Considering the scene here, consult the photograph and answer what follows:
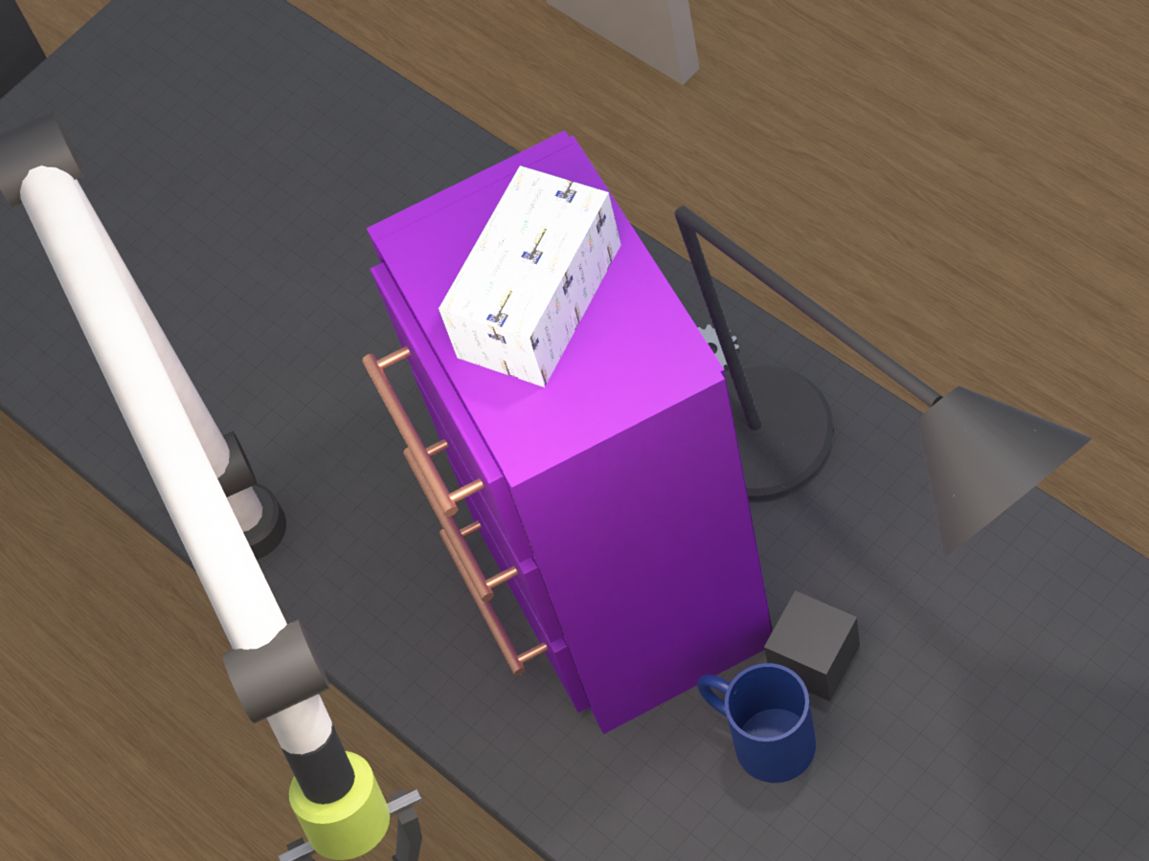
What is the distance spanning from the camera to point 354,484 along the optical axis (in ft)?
7.039

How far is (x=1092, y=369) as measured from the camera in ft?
10.150

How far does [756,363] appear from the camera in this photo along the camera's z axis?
2.144 metres

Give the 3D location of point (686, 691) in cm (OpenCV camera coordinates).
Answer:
(9.7, 22.8, 198.9)

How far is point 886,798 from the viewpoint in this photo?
1913mm

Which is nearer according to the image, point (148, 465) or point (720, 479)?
point (148, 465)

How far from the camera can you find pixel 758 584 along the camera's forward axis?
1.890 m

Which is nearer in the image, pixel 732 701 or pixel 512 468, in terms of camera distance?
pixel 512 468

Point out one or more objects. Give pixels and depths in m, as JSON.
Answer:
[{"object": "box", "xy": [531, 275], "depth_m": 1.596}, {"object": "mug", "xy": [766, 715], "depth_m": 1.962}]

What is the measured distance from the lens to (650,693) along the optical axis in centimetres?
195.9

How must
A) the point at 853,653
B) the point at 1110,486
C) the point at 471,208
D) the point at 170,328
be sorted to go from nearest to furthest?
the point at 471,208 → the point at 853,653 → the point at 170,328 → the point at 1110,486

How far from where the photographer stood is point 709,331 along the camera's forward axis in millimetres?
2159

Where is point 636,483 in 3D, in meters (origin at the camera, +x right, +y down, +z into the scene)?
(0.045, 0.039, 1.667)

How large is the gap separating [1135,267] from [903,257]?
32.0 cm

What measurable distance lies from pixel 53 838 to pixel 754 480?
1344mm

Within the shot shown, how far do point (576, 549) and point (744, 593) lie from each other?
0.239 m

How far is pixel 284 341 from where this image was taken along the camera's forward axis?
2.239 metres

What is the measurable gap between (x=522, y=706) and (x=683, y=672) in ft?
0.499
